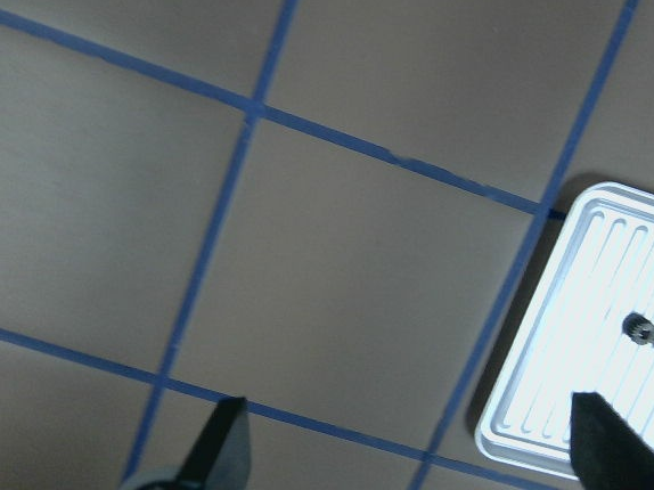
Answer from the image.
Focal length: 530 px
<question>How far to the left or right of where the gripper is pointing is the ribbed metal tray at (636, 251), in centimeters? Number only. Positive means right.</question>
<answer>20.8</answer>
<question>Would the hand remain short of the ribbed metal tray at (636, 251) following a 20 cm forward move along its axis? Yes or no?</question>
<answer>yes</answer>
